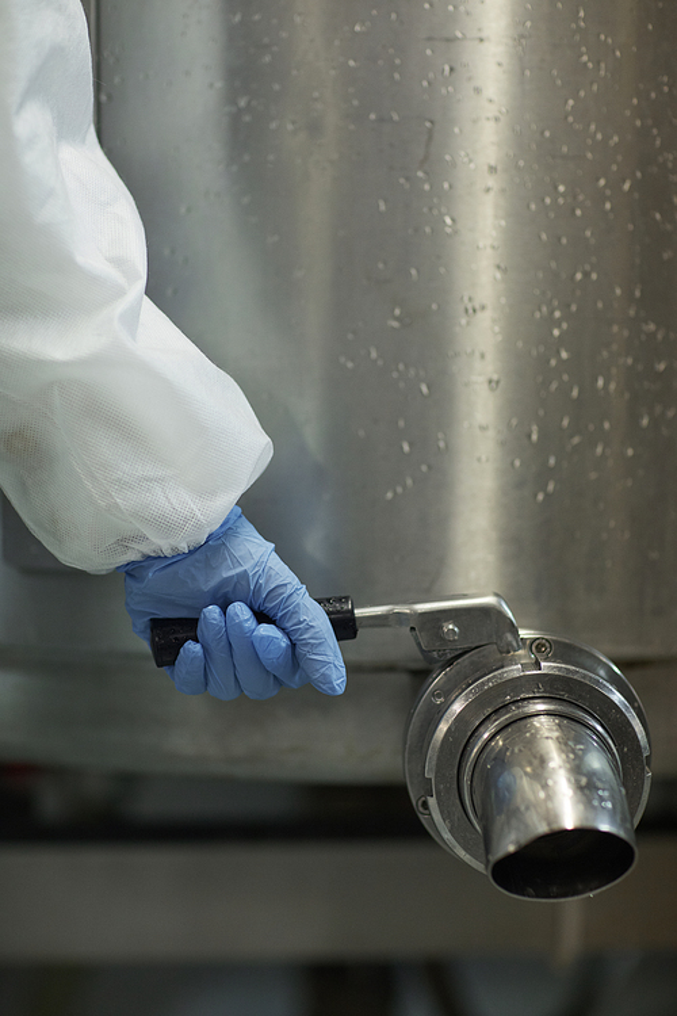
What depth does the camera see the blue nitrile glove at? Measure in inches. About 17 inches.
Looking at this photo, what's the depth of the metal lever arm located at (419,618)? Measure in inches. About 17 inches.
What distance is the stainless steel outlet pipe located at (532,767) from the camera at? Measure in inches. About 16 inches.
Along the viewing direction, how far away is the black rubber grip? Measure in inches. About 17 inches.
Could you tell me how far apart the blue nitrile glove located at (232,619) and the black rubber grip located at (188,629) really are? Measure in inches. About 1 inch.
Can you tell how far the surface at (566,614) is from the camera? Measure in inches. About 19 inches.
I want to know how far the surface at (603,409) is from the camera. Measure in inches. About 18 inches.
